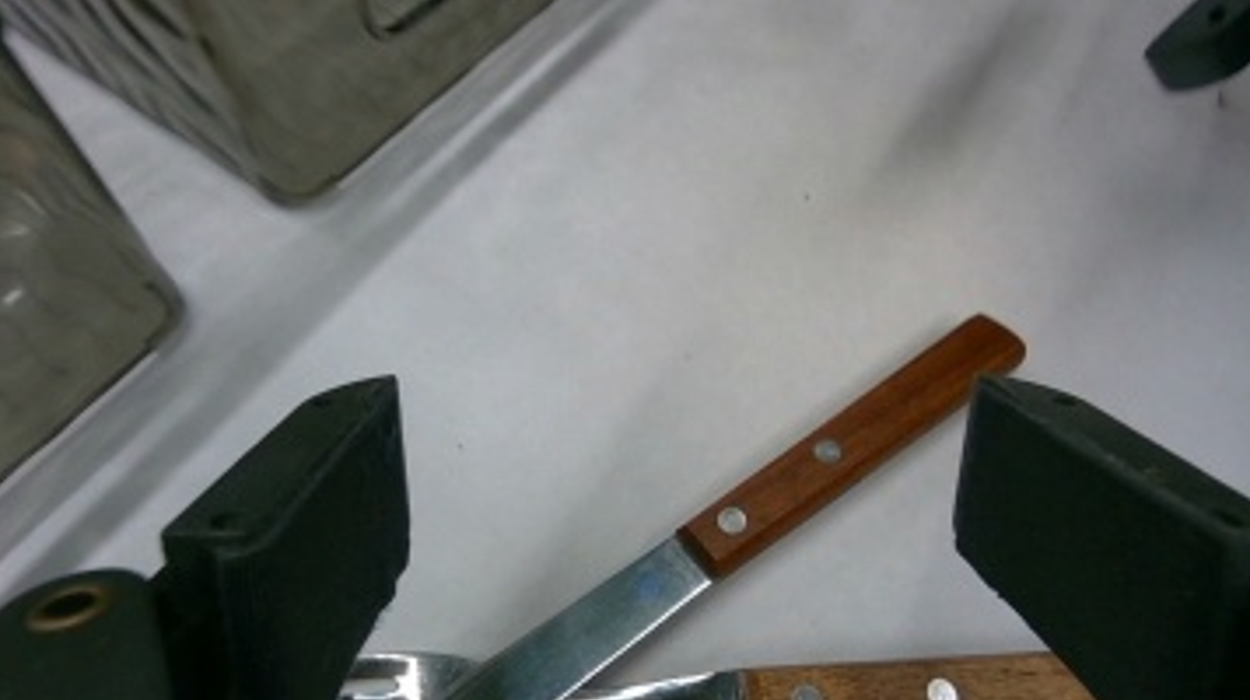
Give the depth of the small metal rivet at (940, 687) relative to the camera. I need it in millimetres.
143 millimetres.
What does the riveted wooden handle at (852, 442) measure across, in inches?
0.5 inches.
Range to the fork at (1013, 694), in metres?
0.144 metres.
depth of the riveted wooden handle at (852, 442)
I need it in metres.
0.165 metres.
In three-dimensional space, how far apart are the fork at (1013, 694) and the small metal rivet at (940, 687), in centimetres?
1.5 centimetres.
